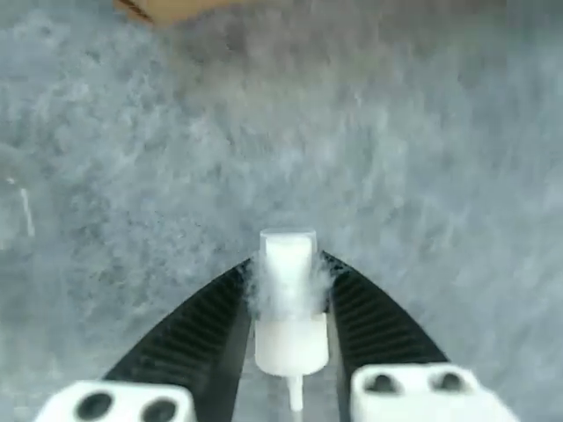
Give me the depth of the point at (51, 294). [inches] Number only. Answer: 5.3
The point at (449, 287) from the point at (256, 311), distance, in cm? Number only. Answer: 6.4
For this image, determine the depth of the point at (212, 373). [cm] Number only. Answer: 8.5
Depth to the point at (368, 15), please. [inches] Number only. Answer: 4.6
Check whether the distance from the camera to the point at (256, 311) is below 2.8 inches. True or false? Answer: False
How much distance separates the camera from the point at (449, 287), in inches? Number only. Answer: 5.1
